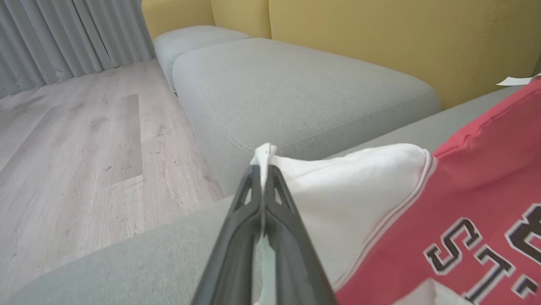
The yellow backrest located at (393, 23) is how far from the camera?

28.8 inches from the camera.

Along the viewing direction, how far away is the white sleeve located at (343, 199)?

The camera is 5.1 inches from the white sleeve located at (343, 199).

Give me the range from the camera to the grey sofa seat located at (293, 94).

Depth: 23.4 inches.

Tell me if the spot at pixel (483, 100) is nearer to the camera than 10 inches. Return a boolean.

false

